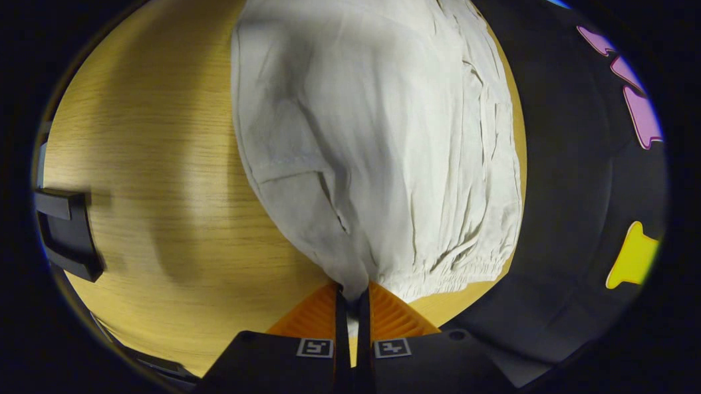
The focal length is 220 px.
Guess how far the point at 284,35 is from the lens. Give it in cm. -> 10.4 cm
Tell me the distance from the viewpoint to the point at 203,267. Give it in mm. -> 108 mm
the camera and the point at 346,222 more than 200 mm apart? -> No
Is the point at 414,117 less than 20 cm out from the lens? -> Yes
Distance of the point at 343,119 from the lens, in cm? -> 13.4 cm
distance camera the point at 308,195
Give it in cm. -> 12.7 cm
